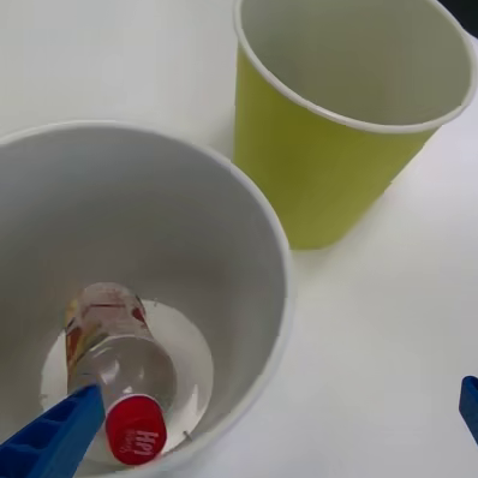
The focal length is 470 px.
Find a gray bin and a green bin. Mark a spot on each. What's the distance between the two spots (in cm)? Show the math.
Gray bin: pixel (257, 272), depth ≈ 31.0 cm
Green bin: pixel (338, 165), depth ≈ 38.3 cm
Gap across the image ≈ 10.5 cm
Depth gap = 38.3 − 31.0 = 7.3 cm
Straight-line distance = √(gap across the image² + depth gap²) = √(10.5² + 7.3²) = 12.8 cm
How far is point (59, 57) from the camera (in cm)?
58.7
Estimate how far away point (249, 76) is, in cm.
35.7
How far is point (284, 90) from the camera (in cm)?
33.3
